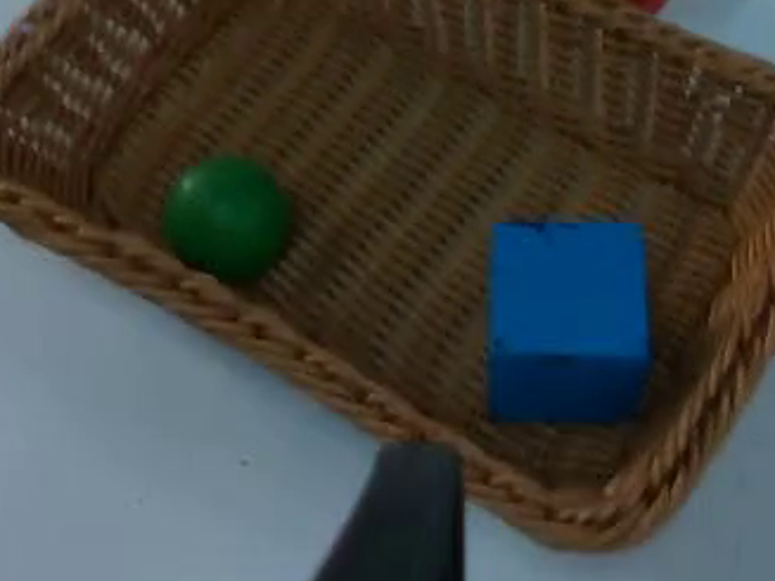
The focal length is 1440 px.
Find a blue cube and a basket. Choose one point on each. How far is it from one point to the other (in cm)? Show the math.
Blue cube: at (569, 318), depth ≈ 45.7 cm
Basket: at (62, 221), depth ≈ 48.8 cm
Gap across the image ≈ 17.1 cm
Depth gap = 48.8 - 45.7 = 3.1 cm
Straight-line distance = sqrt(gap across the image^2 + depth gap^2) = sqrt(17.1^2 + 3.1^2) = 17.4 cm
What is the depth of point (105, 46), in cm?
56.6
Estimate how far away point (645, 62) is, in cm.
53.3
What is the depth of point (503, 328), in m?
0.45
